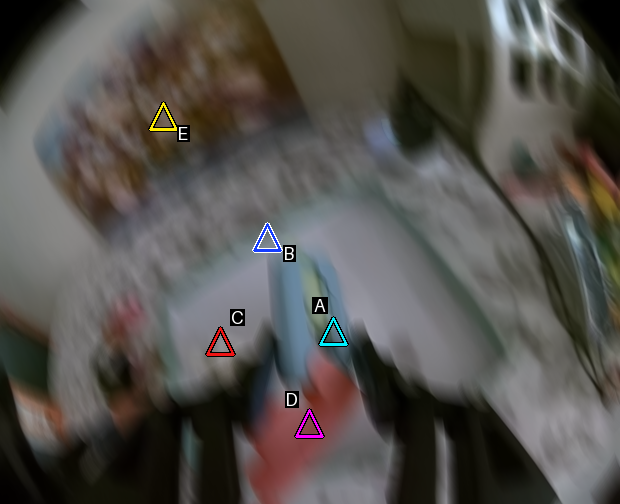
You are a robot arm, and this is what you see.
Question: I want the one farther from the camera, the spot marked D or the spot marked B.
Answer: the spot marked B

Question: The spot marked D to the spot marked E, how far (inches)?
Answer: 20.0 inches

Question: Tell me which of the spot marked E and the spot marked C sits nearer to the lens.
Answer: the spot marked C

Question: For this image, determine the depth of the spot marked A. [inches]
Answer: 4.6 inches

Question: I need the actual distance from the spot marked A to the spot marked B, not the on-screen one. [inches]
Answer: 6.7 inches

